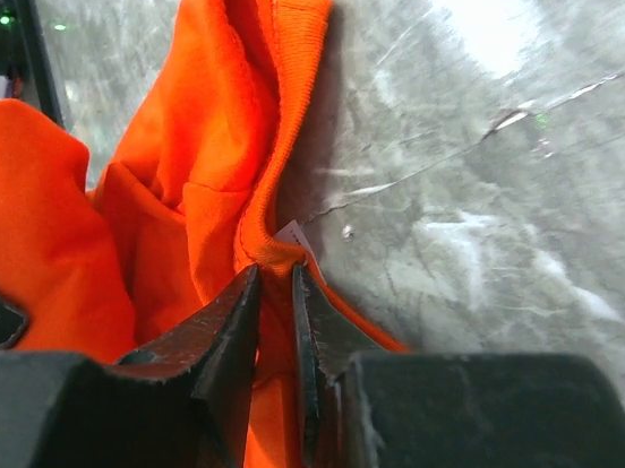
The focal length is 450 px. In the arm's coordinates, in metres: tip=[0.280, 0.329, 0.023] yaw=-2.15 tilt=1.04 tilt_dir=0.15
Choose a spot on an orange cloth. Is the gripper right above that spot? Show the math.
Orange cloth: pixel (110, 266)
Where the gripper would land: (298, 271)
Gap right in the image ≈ -0.072 m
Gap up in the image ≈ -0.007 m
Image right, in the arm's axes = (cos(yaw), sin(yaw)) = (cos(-2.15), sin(-2.15)) = (-0.547, -0.837)
Image up, in the arm's axes = (-sin(yaw), cos(yaw)) = (0.837, -0.547)
Move = gap right × image right + gap up × image up = -0.072 × (-0.547, -0.837) + (-0.007) × (0.837, -0.547) = (0.034, 0.064) m
Goal = tip + move = (0.280, 0.329) + (0.034, 0.064) = (0.314, 0.393) m
Length of the move = √(0.034² + 0.064²) = 0.072 m
Lined up (within 0.02 m)? 0.072 ≥ 0.02, so no
